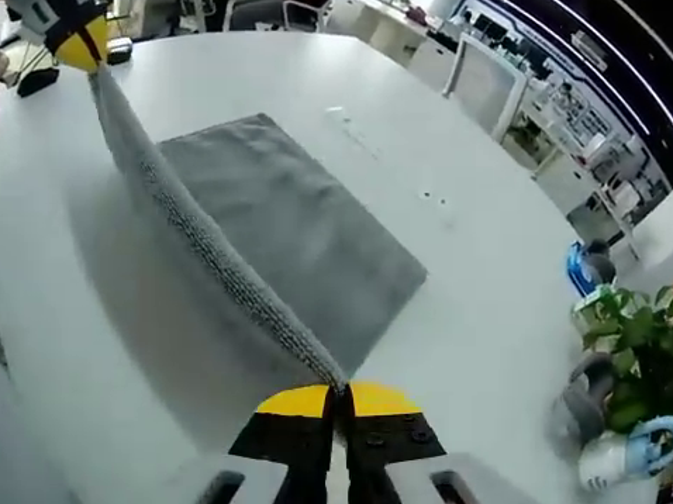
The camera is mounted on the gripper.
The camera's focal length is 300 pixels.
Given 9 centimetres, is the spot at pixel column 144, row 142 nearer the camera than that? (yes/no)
No.
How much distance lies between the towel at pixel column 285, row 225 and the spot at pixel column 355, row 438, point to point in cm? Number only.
26
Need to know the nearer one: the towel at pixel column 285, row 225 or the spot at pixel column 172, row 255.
spot at pixel column 172, row 255
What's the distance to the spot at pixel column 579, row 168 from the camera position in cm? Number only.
179
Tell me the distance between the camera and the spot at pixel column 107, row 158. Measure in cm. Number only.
27
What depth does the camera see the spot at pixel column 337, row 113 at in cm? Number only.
51
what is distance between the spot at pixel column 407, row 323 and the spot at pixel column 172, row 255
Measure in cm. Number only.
25
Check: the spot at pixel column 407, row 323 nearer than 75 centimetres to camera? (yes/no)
Yes.
